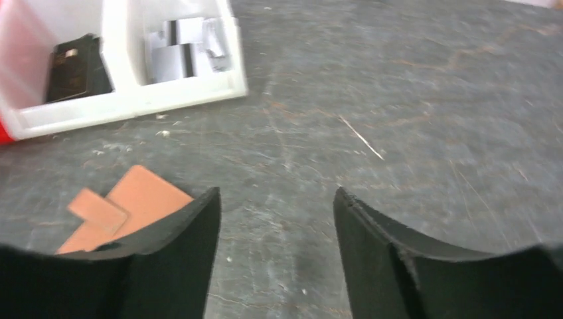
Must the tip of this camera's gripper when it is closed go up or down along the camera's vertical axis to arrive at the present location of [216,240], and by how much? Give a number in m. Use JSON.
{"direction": "down", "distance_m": 0.021}

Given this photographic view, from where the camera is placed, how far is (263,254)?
0.858ft

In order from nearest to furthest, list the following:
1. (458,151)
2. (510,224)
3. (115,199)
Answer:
(115,199) → (510,224) → (458,151)

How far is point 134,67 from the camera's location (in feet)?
0.960

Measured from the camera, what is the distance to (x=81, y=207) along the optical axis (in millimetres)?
242

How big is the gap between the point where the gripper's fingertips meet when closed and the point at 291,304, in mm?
141

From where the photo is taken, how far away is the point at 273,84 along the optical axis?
357 millimetres

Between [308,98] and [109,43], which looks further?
[308,98]

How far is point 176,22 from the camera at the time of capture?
39.1cm

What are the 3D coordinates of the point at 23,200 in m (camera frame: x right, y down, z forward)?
(-0.259, 0.040, 0.287)

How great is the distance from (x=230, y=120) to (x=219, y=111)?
1.9 centimetres

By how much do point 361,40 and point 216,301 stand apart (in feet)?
1.190

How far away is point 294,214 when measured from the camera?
0.279 m

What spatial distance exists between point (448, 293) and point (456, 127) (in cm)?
32.8

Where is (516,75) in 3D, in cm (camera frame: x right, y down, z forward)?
(30.2, -10.9, 36.4)

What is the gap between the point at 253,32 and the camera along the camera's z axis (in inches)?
15.84

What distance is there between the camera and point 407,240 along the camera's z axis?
0.262ft

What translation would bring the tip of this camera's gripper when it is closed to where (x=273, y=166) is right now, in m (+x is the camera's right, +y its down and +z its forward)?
(-0.006, -0.010, 0.154)

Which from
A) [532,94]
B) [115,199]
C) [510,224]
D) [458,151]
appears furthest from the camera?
[532,94]

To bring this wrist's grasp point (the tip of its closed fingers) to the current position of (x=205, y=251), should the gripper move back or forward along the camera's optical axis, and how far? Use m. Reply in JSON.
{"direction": "back", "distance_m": 0.033}

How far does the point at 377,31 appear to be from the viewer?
1.321 feet

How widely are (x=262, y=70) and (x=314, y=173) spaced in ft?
0.515

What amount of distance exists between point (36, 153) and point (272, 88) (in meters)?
0.273

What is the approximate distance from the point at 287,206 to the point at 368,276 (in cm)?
19.2

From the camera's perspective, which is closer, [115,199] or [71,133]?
[115,199]

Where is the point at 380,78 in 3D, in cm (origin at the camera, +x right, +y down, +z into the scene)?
(12.6, -10.3, 36.1)

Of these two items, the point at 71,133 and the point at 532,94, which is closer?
the point at 71,133
